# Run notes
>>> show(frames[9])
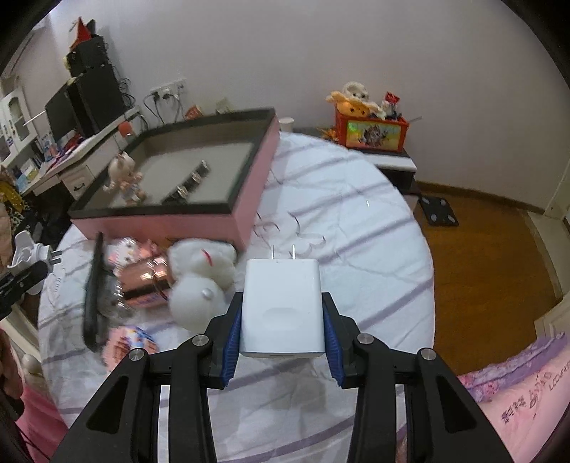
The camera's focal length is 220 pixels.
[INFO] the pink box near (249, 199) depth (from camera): 21.5 cm
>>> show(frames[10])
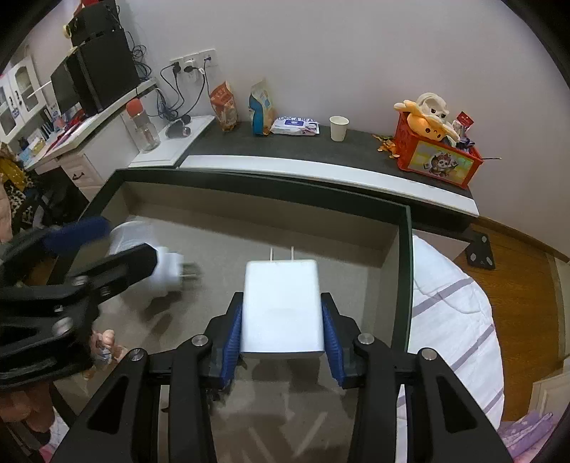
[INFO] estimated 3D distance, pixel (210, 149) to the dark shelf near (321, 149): 44.7 cm
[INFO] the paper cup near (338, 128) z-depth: 73.6 cm
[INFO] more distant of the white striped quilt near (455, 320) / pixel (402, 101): pixel (402, 101)
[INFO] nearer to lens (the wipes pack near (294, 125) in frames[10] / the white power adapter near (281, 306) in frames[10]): the white power adapter
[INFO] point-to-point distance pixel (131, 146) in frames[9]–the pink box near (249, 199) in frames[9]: 31.7 cm
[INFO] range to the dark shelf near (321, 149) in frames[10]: 76.1 cm
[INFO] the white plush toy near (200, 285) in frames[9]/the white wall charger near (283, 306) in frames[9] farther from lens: the white plush toy
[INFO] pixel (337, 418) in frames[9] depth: 11.1 cm
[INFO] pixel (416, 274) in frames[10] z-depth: 16.2 cm
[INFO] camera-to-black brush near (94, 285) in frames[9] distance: 15.1 cm
